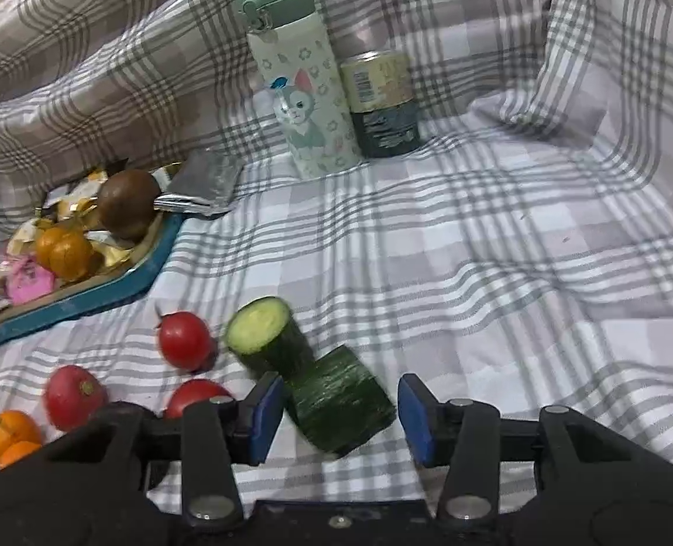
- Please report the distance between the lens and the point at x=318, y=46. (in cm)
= 31.7
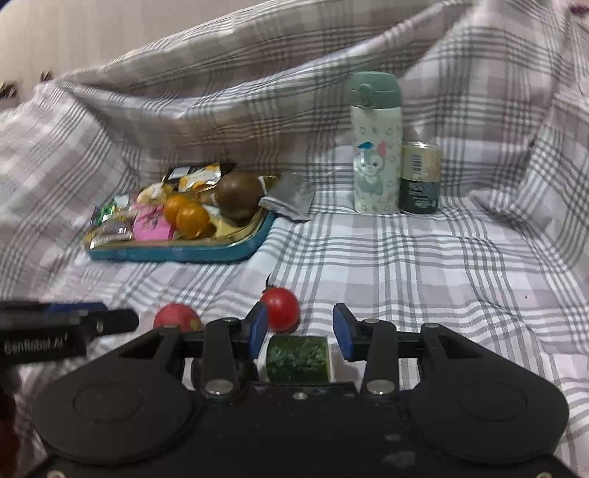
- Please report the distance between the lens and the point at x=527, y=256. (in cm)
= 23.6
